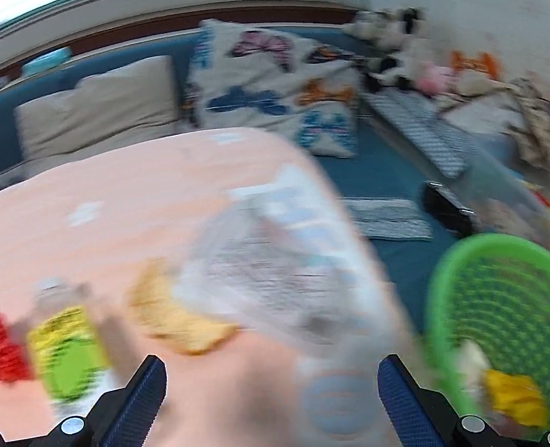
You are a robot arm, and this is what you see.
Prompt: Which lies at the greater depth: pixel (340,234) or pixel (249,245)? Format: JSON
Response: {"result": "pixel (340,234)"}

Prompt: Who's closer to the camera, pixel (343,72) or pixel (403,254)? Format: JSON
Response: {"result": "pixel (403,254)"}

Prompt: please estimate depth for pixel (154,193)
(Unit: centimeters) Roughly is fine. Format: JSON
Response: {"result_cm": 37}

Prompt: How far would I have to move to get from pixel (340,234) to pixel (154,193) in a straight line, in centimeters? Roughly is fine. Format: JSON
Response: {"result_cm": 22}

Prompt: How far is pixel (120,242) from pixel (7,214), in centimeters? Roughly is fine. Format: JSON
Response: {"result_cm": 23}

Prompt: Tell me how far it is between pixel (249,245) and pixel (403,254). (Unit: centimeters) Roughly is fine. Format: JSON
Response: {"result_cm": 58}

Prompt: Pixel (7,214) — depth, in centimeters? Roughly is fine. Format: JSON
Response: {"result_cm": 36}

